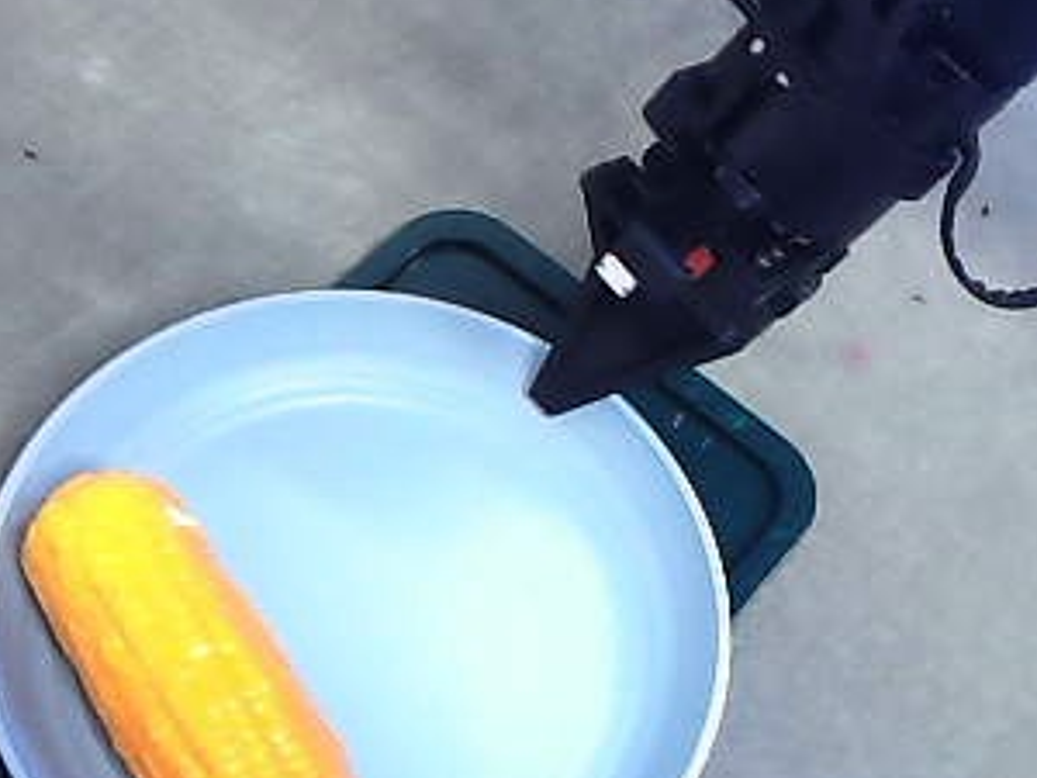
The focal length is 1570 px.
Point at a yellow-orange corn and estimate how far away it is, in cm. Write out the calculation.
Pixel: (188, 682)
Edges: (133, 768), (288, 664)
Apparent size = sqrt((288 - 133)^2 + (768 - 664)^2) = 187 px
True size ≈ 4.7 cm
Depth = focal length * true size / apparent size = 1570 * 4.7 / 187 = 39.5 cm
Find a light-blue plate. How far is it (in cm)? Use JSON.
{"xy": [489, 579], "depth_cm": 47.0}
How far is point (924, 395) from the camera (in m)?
0.540
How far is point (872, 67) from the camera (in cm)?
37.4
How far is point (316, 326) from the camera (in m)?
0.482
